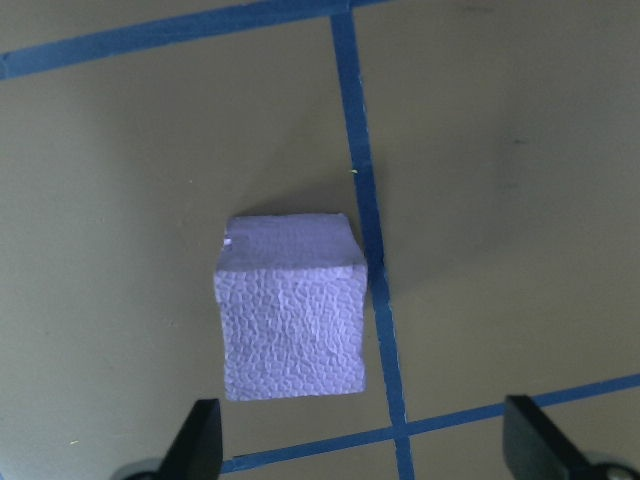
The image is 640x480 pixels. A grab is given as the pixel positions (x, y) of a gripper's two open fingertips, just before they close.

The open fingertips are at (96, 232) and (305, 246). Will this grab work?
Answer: No

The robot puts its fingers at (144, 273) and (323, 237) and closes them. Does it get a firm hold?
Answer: No

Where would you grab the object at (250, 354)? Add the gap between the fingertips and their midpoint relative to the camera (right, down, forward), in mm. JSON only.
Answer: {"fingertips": [[207, 302], [378, 294]], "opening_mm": 76, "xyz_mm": [-14, 28, 208]}

